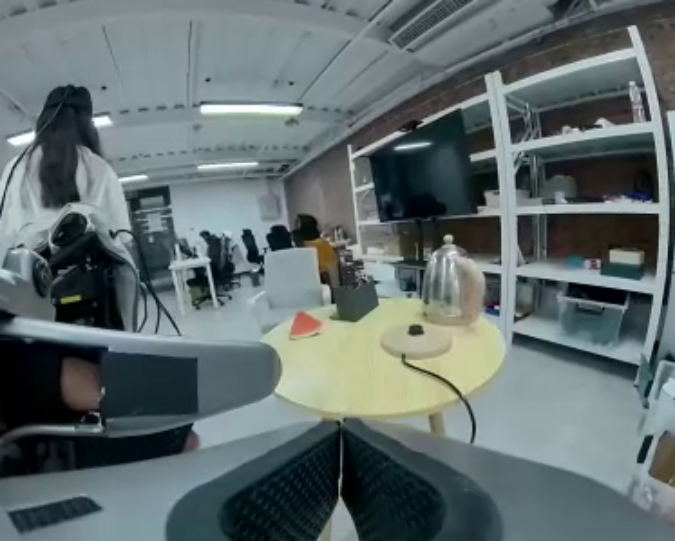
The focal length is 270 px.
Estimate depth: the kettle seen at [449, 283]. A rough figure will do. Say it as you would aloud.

sixty-five centimetres

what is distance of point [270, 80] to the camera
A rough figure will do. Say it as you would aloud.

two hundred ninety-four centimetres

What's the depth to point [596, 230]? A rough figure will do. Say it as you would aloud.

one hundred fifty-nine centimetres

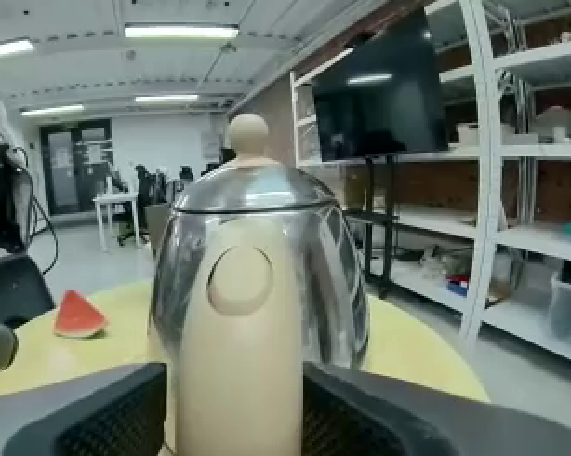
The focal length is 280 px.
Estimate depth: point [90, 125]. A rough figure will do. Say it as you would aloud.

four hundred thirty-two centimetres

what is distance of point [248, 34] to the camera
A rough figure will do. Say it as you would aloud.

three hundred forty centimetres

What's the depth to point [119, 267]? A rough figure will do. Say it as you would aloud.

two hundred seventy-seven centimetres

